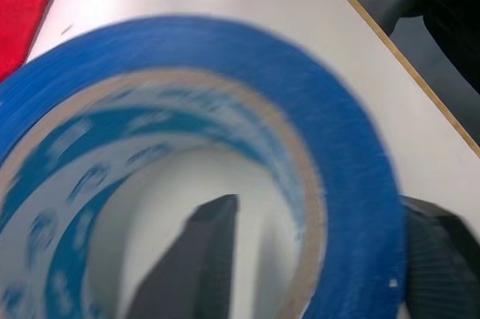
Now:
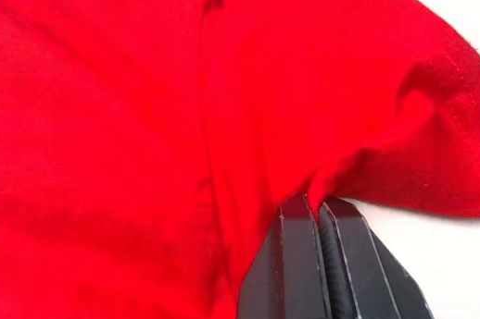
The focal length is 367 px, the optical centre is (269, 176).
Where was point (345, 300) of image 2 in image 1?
on the gripper
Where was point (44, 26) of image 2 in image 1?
out of view
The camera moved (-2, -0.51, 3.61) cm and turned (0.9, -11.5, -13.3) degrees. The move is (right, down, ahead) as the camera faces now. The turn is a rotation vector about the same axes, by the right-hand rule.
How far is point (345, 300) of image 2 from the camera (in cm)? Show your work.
Same point in image 1: it moves with the camera, so can't triangulate
Estimated depth ≈ 6.1 cm
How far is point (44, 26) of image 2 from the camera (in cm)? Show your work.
Same point in image 1: out of view, so can't triangulate
Estimated depth ≈ 12.5 cm
